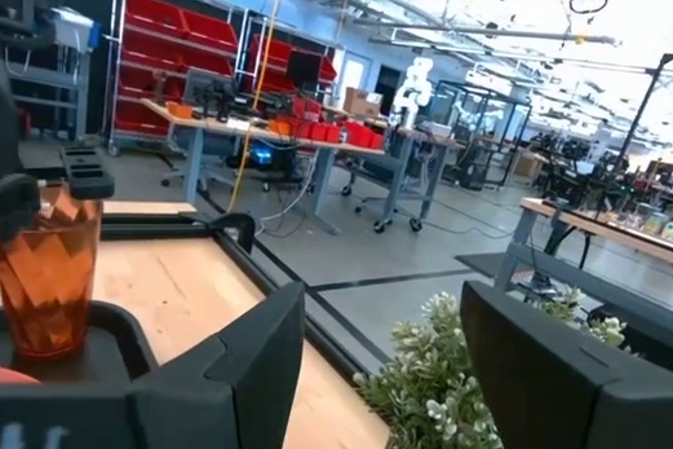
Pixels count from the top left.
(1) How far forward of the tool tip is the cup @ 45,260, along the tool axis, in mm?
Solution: 214 millimeters
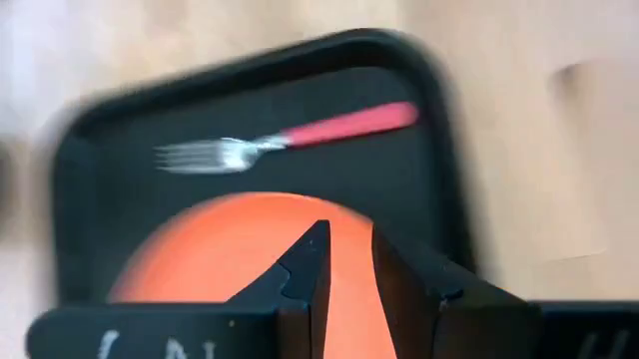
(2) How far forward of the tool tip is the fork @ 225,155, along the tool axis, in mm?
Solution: 166 millimeters
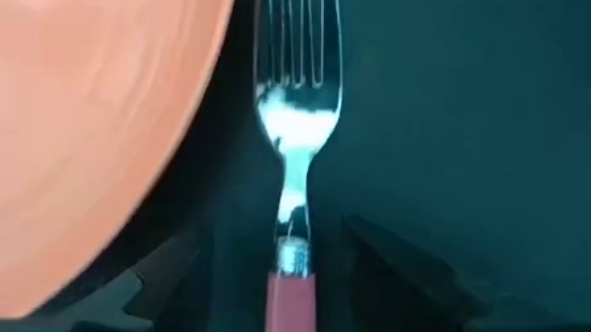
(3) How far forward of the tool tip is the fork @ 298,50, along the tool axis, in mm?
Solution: 41 millimeters
